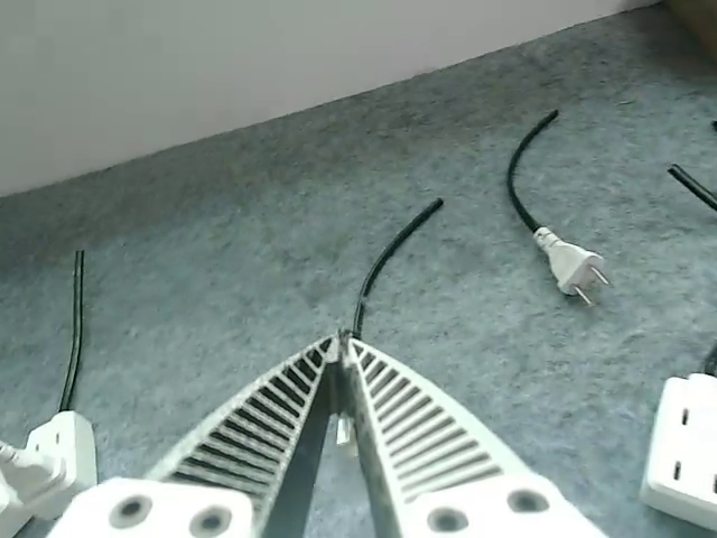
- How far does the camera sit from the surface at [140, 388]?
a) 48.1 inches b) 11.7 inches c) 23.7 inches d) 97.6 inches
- b)
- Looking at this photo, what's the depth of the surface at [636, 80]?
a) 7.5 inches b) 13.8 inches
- b)
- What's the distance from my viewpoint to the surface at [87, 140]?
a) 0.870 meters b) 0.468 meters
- b)
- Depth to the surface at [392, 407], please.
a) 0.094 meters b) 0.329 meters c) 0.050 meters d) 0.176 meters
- a)
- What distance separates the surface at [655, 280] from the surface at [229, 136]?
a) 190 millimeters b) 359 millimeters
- b)
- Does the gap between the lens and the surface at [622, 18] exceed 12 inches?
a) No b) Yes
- b)
